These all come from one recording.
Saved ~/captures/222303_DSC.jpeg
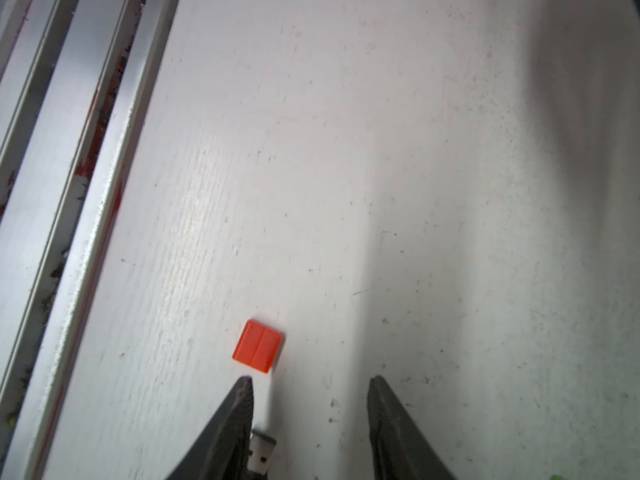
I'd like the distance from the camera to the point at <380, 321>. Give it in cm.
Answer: 13.4
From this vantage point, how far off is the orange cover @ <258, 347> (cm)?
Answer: 11.6
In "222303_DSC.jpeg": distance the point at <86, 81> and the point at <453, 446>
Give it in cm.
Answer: 24.1
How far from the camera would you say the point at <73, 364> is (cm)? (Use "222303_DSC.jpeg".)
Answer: 11.1
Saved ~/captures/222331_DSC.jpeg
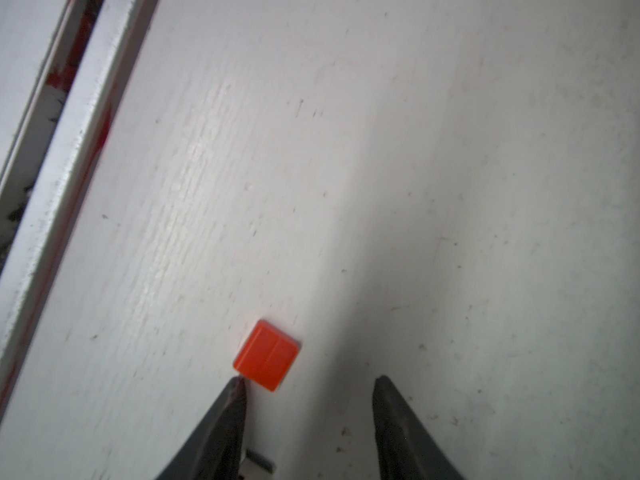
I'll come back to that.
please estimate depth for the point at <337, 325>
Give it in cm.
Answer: 10.4
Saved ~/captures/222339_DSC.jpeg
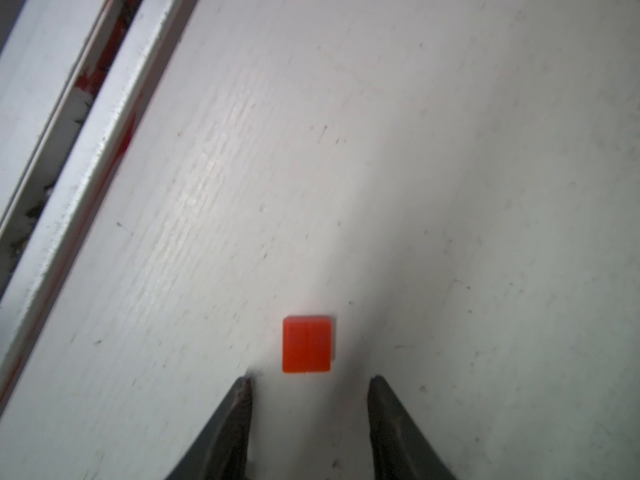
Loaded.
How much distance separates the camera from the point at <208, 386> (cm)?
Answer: 9.5
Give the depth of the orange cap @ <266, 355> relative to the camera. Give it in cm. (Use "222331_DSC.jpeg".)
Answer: 9.2
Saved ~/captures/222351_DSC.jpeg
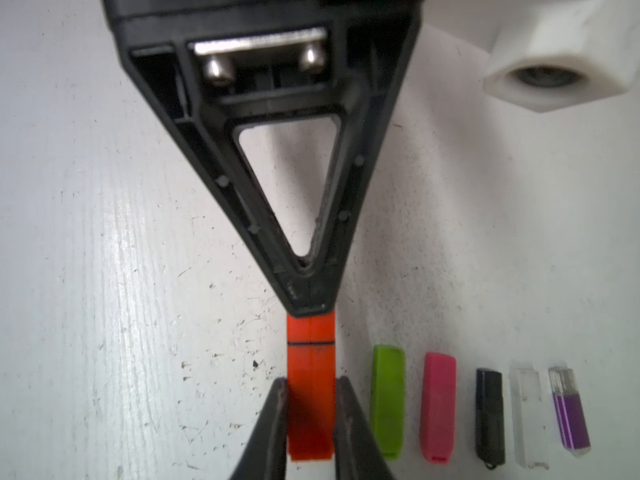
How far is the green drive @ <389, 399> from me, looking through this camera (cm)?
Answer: 16.6
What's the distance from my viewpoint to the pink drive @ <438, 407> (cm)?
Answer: 17.2
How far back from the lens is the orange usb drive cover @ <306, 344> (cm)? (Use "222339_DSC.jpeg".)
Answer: 9.7
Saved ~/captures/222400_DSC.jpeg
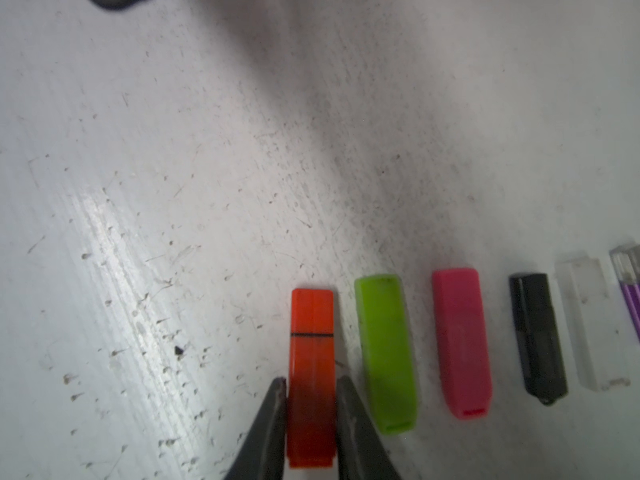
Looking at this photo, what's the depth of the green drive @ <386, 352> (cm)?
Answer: 11.1
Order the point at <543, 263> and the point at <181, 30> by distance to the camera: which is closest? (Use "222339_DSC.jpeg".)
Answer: point at <181, 30>
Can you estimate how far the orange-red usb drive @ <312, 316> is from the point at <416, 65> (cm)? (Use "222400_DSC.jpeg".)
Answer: 12.5
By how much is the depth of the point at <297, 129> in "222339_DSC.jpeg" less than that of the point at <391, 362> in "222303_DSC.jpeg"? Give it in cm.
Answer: 3.5
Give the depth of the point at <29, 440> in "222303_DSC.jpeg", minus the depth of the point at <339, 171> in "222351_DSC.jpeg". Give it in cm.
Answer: 3.1
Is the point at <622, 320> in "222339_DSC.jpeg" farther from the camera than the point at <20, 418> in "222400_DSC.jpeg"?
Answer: yes
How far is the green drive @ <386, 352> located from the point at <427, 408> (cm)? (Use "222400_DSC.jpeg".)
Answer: 3.4
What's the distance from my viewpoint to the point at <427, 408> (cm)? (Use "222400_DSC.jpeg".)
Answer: 12.0
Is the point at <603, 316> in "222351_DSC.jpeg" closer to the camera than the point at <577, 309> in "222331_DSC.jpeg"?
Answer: no
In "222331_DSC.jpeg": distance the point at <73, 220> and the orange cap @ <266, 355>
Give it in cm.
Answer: 7.7
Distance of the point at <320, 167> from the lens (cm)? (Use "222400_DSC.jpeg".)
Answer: 12.3
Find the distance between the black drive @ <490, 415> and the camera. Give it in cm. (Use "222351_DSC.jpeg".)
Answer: 18.0
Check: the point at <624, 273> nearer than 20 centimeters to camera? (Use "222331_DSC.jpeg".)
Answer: yes
